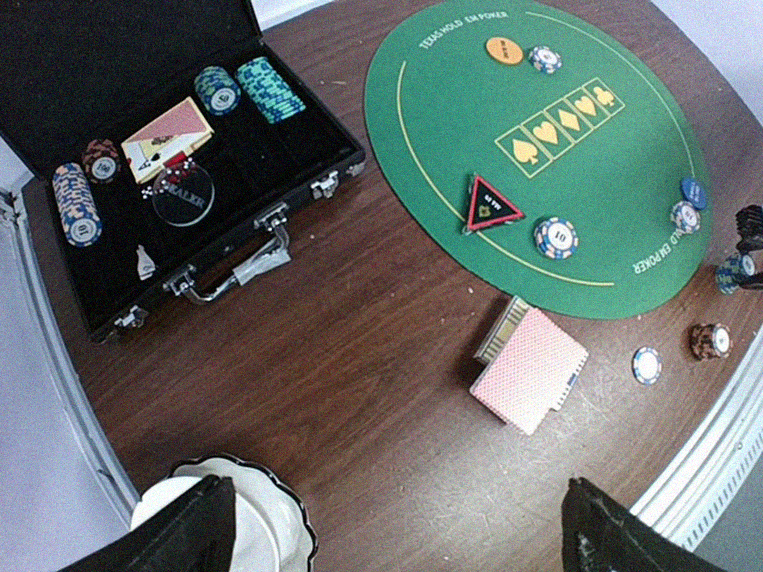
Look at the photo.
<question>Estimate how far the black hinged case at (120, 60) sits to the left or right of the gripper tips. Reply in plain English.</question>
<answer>Probably 27.8 centimetres left.</answer>
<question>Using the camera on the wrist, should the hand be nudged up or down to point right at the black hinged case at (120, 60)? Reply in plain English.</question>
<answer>Should be up.</answer>
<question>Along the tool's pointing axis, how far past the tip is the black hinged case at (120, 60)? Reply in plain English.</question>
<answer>30.0 centimetres along the approach axis.</answer>
